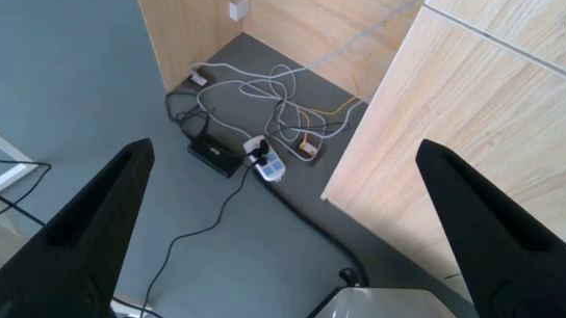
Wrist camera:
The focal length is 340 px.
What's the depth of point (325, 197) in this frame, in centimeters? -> 113.6
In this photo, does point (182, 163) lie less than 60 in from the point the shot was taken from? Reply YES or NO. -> YES
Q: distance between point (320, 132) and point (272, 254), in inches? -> 18.5
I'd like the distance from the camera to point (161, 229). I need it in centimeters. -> 106.0
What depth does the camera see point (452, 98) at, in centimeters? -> 61.3
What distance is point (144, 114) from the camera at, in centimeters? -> 124.5
